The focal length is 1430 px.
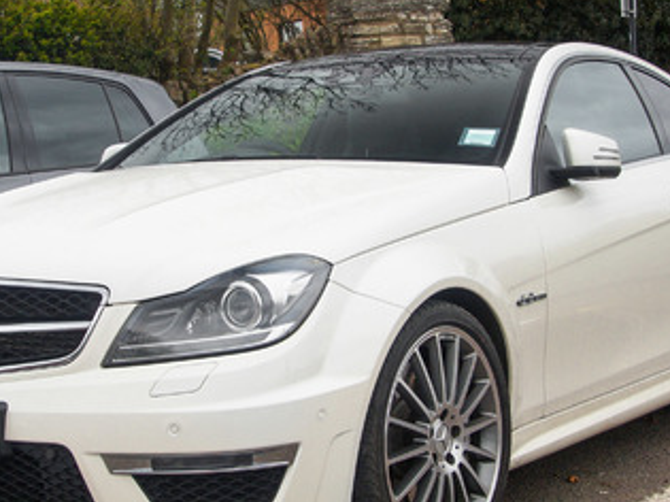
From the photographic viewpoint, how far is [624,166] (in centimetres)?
511

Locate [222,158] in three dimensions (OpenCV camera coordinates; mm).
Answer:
(-389, -319, 4909)

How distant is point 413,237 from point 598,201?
1.09m

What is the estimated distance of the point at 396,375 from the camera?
3.65 metres

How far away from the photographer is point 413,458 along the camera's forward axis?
380 centimetres

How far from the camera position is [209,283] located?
3.48m

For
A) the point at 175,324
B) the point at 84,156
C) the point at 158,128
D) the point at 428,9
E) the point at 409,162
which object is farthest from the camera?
the point at 428,9

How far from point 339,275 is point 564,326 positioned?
110cm

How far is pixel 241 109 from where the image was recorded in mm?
5218

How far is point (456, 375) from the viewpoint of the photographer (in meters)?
3.90

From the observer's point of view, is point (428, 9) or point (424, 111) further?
point (428, 9)

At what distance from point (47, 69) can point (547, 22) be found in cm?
1849

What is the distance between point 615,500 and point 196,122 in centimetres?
204

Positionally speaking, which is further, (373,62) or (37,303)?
(373,62)

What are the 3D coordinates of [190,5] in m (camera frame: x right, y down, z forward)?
(-1.78, -3.03, 17.53)

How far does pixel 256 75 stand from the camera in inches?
218

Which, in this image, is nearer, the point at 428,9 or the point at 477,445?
the point at 477,445

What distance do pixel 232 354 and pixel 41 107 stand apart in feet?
11.7

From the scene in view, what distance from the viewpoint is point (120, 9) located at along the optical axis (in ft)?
50.9

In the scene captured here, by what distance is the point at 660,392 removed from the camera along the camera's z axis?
5033 millimetres

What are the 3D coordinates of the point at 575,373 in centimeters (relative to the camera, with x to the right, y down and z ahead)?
(75, 38, 450)

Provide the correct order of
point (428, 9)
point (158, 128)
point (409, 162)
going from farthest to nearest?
point (428, 9) > point (158, 128) > point (409, 162)

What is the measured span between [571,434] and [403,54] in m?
1.59
